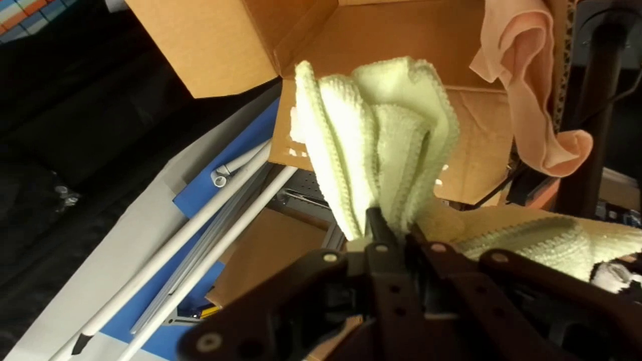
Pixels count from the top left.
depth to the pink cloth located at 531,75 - 29 cm.
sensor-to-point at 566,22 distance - 27 cm.
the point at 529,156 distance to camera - 30 cm.
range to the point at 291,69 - 47 cm.
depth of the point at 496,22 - 29 cm.
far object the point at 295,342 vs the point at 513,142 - The point at 513,142.
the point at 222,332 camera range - 9 cm.
